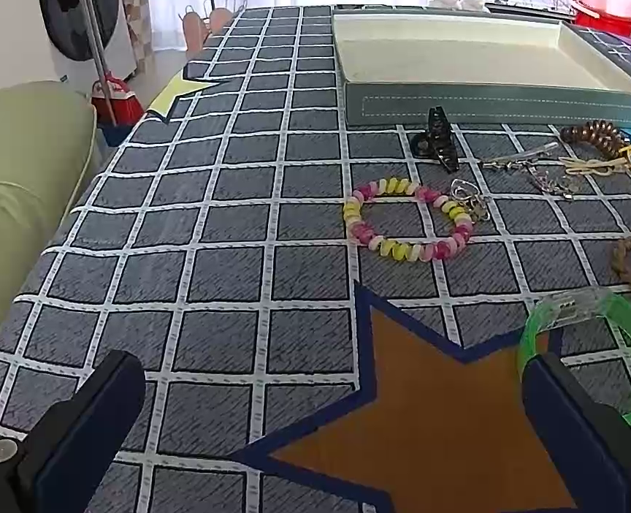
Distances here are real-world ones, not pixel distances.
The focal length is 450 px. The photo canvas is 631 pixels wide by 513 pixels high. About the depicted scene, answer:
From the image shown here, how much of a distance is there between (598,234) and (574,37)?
1.094ft

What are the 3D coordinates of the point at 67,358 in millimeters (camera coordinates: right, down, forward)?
(-121, 51, 193)

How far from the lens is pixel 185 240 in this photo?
0.247 meters

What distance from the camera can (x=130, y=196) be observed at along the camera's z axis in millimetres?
280

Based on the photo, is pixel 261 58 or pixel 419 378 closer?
pixel 419 378

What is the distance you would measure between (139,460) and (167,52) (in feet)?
7.307

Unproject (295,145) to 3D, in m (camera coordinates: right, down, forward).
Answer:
(-0.014, -0.077, 0.309)

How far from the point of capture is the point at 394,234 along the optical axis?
0.242 metres

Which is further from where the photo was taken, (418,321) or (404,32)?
(404,32)

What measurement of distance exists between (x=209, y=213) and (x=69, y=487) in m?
0.208

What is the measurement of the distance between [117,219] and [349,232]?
0.145 meters

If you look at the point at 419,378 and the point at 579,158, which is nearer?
the point at 419,378

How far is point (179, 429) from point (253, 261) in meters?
0.096

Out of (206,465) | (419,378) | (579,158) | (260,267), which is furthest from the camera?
(579,158)

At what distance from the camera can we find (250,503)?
0.481 feet

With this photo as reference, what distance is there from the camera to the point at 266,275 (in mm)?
226

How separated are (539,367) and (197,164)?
26.1 cm

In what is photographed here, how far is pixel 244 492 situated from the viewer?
150 millimetres

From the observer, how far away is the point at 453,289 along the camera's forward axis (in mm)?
213

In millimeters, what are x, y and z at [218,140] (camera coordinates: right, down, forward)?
(-72, -85, 321)

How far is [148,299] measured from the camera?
0.716 ft

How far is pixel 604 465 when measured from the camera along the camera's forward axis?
63 mm

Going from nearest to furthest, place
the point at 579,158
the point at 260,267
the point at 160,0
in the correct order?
the point at 260,267 → the point at 579,158 → the point at 160,0
